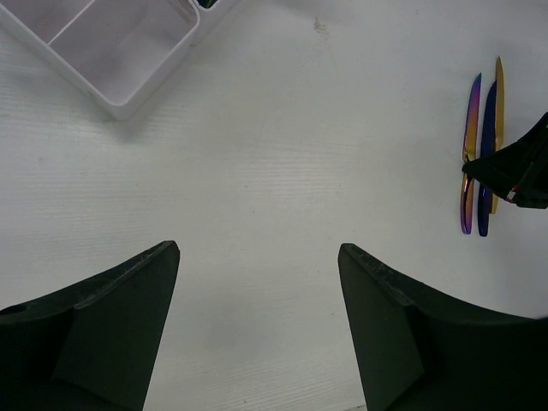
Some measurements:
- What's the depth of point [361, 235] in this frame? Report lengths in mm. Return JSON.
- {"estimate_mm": 388}
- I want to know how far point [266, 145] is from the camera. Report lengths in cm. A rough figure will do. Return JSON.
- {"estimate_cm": 34}
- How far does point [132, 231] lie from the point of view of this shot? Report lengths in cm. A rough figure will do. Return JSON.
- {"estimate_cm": 30}
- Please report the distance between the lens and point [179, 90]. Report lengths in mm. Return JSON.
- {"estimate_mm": 306}
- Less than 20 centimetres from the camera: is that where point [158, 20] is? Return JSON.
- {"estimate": false}
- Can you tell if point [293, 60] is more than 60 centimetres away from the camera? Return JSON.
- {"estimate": false}
